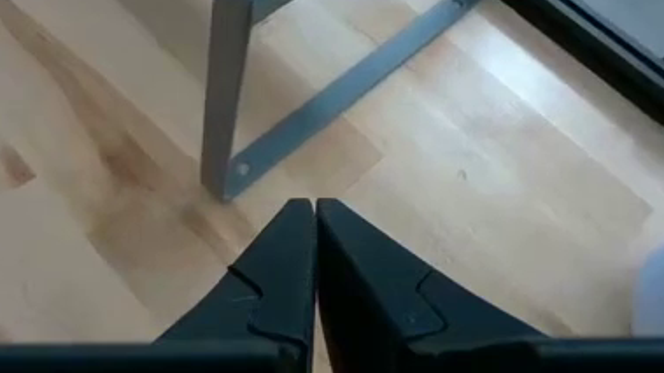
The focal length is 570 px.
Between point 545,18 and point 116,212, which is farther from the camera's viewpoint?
point 545,18

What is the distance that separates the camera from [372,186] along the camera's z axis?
0.28 meters

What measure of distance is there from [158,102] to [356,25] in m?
0.12

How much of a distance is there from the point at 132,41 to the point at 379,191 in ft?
0.48

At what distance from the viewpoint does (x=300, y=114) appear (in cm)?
28.4

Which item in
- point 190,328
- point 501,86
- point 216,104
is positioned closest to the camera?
point 190,328

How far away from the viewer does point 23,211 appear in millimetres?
233

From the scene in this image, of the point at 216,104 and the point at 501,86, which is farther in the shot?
the point at 501,86

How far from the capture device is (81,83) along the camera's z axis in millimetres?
263

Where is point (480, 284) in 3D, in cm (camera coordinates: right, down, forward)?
(6.6, 4.3, 27.0)

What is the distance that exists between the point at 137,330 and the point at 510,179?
19.1 cm

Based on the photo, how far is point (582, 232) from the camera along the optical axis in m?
0.29

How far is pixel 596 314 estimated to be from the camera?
0.28m

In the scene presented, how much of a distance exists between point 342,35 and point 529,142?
11.5 cm

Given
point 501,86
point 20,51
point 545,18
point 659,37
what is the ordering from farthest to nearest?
point 659,37 > point 545,18 > point 501,86 > point 20,51

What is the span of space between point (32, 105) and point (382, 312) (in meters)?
0.24

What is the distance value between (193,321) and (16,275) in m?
0.20

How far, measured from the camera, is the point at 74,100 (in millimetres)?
258

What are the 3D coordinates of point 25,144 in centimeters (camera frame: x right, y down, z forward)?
(-13.8, -1.9, 24.3)

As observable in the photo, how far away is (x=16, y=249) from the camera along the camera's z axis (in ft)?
0.74

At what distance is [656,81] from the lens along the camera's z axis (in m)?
0.33

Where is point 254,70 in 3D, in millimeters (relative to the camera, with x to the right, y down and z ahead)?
(-40, -60, 290)

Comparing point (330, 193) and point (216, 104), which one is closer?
point (216, 104)
